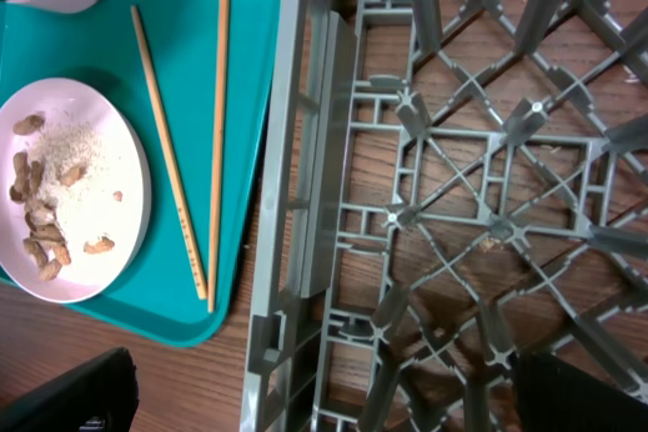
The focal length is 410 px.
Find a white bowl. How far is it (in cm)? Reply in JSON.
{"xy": [59, 98], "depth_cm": 34.4}
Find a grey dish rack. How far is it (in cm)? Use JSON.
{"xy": [314, 224], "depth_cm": 22.7}
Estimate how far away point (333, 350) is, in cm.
28.5
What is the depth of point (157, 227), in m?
0.33
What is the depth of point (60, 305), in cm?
37.1
